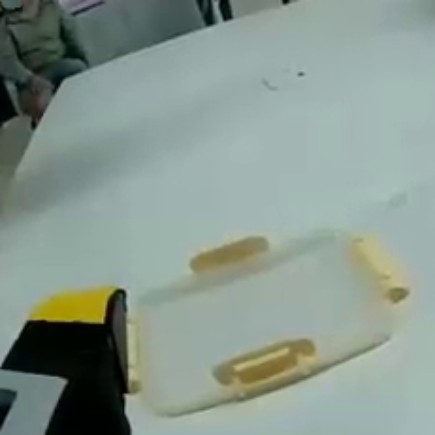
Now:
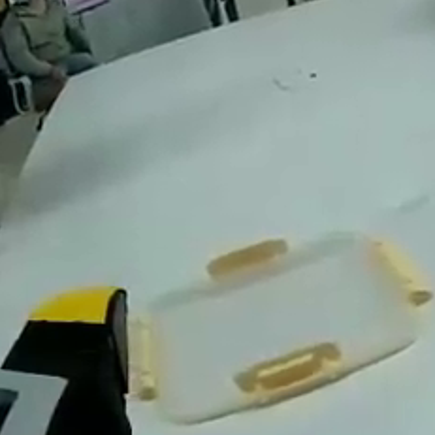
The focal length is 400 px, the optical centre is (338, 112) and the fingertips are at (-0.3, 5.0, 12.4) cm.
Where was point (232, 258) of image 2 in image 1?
[213, 255]
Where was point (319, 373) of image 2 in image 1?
[294, 368]
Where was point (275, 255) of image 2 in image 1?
[256, 252]
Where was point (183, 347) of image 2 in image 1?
[167, 342]
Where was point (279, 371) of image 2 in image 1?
[255, 365]
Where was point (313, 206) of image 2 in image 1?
[299, 201]
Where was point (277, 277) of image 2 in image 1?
[258, 275]
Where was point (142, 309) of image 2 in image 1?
[131, 306]
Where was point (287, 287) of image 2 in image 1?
[267, 284]
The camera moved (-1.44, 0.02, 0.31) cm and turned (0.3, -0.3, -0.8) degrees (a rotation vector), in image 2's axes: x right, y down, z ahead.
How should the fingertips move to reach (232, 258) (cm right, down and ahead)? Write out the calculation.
Match in image 1: (213, 255)
Lens distortion: too large to triangulate
Estimated depth ≈ 25.9 cm
Right of the camera ≈ -7.4 cm
Down from the camera ≈ 10.2 cm
From the fingertips = (right, down, depth) - fingertips = (-7.4, 10.2, 25.9) - (-0.3, 5.0, 12.4) = (-7.1, 5.2, 13.5) cm
Is that point where the fingertips would close? no
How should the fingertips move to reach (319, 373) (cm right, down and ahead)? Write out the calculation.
Match in image 1: (294, 368)
Lens distortion: too large to triangulate
Estimated depth ≈ 19.0 cm
Right of the camera ≈ -1.1 cm
Down from the camera ≈ 14.7 cm
From the fingertips = (right, down, depth) - fingertips = (-1.1, 14.7, 19.0) - (-0.3, 5.0, 12.4) = (-0.8, 9.7, 6.6) cm
Is that point where the fingertips would close? no
